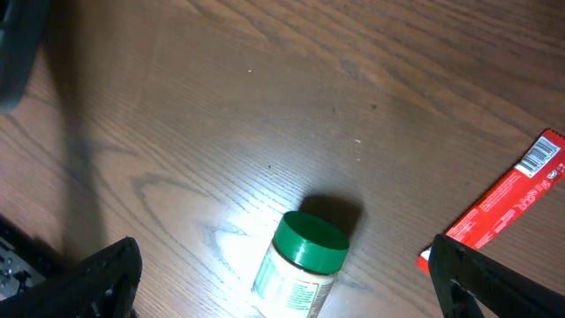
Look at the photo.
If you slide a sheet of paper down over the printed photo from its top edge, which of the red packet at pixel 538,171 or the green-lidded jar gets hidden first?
The red packet

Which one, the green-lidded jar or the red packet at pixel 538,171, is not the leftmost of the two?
The red packet

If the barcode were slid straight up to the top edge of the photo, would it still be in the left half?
No

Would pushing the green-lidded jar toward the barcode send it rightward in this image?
Yes

